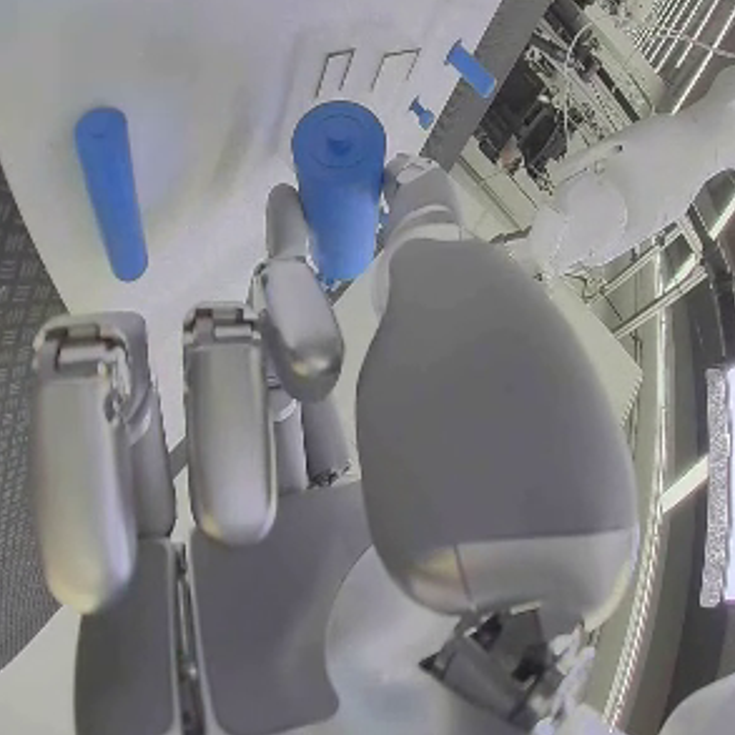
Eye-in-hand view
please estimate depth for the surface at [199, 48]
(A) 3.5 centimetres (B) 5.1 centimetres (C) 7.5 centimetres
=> C
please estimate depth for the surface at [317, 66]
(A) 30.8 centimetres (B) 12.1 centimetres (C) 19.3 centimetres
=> B
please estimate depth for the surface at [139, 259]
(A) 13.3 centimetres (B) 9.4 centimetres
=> B
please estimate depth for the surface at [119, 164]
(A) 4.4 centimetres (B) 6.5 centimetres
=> B
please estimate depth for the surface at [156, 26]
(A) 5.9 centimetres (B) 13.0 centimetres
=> A
